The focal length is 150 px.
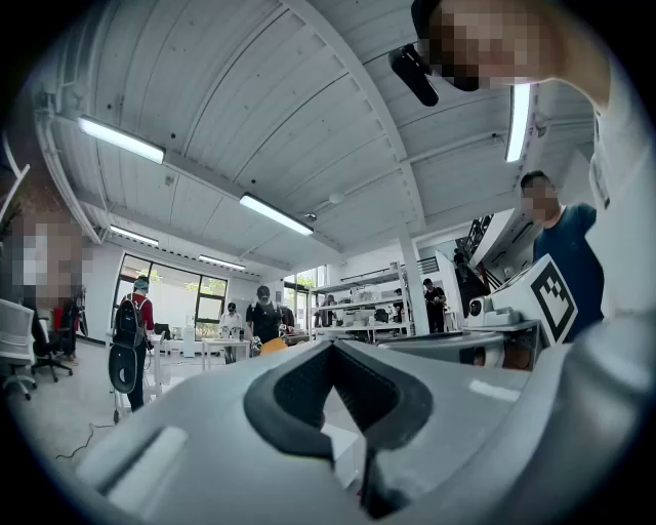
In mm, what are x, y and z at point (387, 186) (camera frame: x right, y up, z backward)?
(832, 1130, -2023)

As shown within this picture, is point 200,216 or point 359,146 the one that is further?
point 200,216

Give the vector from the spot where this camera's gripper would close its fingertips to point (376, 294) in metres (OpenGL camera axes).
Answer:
(0.832, -0.499, -2.601)

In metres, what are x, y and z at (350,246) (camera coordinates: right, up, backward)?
(0.471, 0.421, -3.640)

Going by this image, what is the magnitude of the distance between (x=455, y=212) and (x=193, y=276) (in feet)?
23.28

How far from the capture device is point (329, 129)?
1.28m

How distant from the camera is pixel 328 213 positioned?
2605 millimetres

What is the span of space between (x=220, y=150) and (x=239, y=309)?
457.1 centimetres

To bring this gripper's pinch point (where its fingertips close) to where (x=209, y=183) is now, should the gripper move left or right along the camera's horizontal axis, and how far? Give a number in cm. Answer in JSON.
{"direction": "left", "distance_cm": 148.2}

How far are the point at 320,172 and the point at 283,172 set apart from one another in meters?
0.47

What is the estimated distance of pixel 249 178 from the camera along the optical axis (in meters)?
1.77

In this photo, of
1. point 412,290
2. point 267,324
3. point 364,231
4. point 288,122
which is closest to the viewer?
point 288,122

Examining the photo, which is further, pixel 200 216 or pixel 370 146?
pixel 200 216

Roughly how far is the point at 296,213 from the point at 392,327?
2.41 metres

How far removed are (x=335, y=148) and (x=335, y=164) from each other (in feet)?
0.73

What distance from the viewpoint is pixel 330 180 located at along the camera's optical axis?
1934 mm

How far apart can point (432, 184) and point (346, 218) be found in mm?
1522

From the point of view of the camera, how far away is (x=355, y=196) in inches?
87.36

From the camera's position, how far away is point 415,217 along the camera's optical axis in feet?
8.98

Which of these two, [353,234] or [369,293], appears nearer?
[369,293]

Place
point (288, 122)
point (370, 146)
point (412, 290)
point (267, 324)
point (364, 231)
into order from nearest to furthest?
1. point (288, 122)
2. point (370, 146)
3. point (267, 324)
4. point (412, 290)
5. point (364, 231)

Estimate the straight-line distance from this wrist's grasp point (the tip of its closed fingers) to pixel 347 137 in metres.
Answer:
1.89

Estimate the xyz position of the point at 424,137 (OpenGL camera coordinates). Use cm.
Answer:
(104.3, 139.8, -126.9)

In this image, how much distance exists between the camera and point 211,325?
4215 mm

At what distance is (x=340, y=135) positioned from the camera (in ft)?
4.43

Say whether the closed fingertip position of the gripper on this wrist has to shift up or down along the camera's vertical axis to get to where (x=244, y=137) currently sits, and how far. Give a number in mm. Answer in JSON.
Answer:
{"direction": "up", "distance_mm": 1394}

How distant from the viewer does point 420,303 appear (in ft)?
7.78
